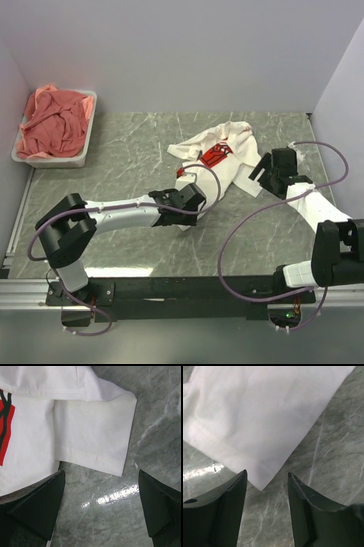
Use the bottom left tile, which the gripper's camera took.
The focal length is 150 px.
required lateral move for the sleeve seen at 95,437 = Left
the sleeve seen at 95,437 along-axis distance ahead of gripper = 3 in
